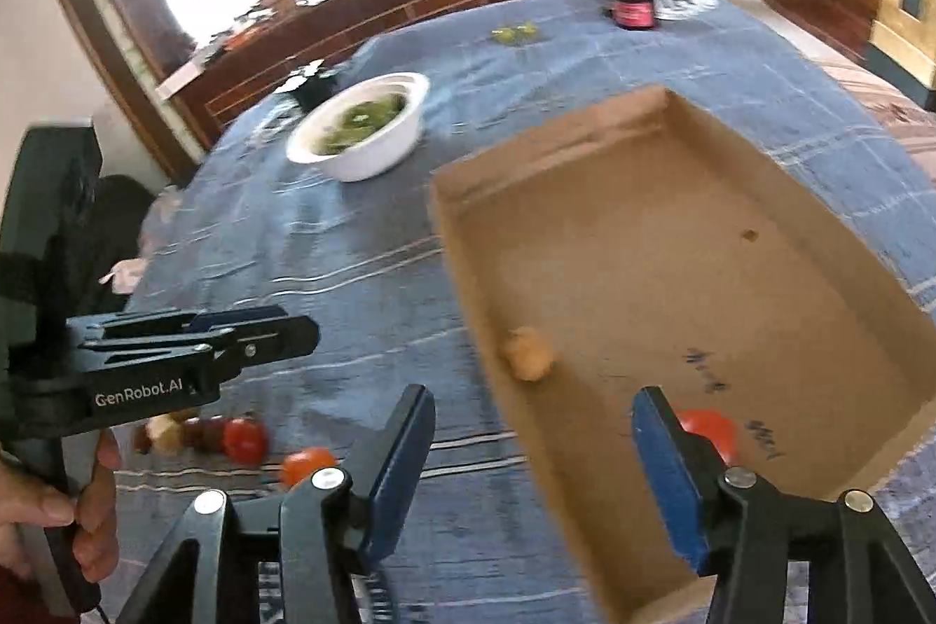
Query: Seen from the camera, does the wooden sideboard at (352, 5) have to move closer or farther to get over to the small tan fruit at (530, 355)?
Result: Closer
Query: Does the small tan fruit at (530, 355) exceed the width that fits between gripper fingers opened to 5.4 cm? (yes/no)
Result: No
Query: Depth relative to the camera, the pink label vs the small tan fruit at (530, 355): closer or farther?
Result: Farther
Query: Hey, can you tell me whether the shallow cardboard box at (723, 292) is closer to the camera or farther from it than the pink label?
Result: Closer
